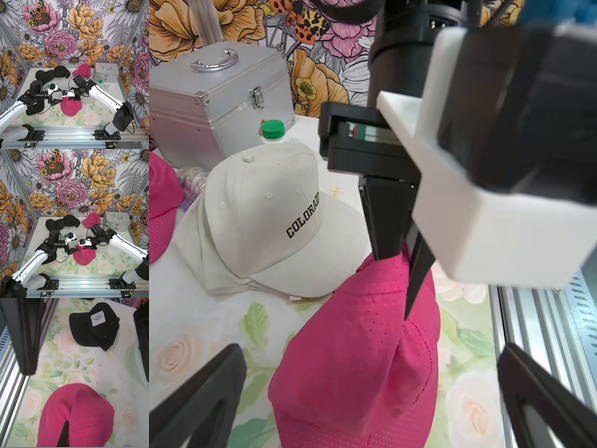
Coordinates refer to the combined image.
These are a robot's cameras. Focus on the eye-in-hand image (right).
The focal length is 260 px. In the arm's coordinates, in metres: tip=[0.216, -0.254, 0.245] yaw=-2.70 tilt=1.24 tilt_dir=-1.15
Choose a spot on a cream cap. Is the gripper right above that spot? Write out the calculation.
Cream cap: at (267, 219)
Spot straight below the gripper: (356, 438)
Offset right in the image ≈ -0.126 m
Offset up in the image ≈ 0.198 m
Image right, in the arm's axes = (cos(yaw), sin(yaw)) = (cos(-2.70), sin(-2.70)) = (-0.904, -0.427)
Image up, in the arm's axes = (-sin(yaw), cos(yaw)) = (0.427, -0.904)
Move = offset right × image right + offset up × image up = -0.126 × (-0.904, -0.427) + 0.198 × (0.427, -0.904) = (0.198, -0.125) m
Target = tip + move = (0.216, -0.254) + (0.198, -0.125) = (0.414, -0.379) m
Distance to move = √(0.198² + (-0.125)²) = 0.234 m
Lined up (within 0.02 m)? 0.234 ≥ 0.02, so no
